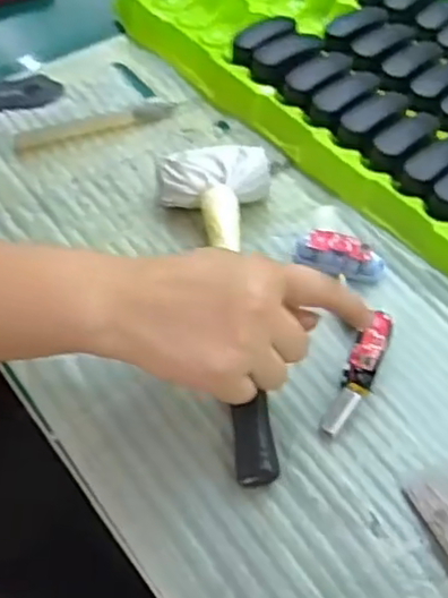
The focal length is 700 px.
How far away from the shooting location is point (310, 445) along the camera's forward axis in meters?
0.41

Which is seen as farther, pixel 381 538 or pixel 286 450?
pixel 286 450

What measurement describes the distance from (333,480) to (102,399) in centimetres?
14.6

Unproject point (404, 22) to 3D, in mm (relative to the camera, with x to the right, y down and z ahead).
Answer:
(155, -230, 625)

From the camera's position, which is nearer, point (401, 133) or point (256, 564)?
point (256, 564)

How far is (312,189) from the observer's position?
0.54 meters

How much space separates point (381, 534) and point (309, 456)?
0.06 meters

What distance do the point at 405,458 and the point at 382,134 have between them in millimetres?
241

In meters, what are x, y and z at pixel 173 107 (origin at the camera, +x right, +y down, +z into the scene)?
(-0.038, -0.149, 0.602)

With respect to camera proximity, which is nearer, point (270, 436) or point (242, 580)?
point (242, 580)

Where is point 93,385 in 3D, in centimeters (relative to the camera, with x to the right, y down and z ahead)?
(-7.8, 5.4, 43.3)

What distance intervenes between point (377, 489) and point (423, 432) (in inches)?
2.03

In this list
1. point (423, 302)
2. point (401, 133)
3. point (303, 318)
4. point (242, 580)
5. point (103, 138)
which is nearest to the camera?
point (242, 580)

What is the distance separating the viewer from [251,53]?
579 mm

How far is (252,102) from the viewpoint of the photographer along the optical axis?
57.2cm

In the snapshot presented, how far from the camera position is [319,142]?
0.53 metres

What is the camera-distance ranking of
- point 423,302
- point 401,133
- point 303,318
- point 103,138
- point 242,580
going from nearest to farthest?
point 242,580
point 303,318
point 423,302
point 401,133
point 103,138

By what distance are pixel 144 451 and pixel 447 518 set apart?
0.577ft

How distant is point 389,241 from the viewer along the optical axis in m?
0.49

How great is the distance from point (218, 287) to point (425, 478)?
0.16 metres

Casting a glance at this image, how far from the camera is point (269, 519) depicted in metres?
0.38

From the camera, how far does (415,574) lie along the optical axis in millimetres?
349

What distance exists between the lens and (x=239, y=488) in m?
0.39
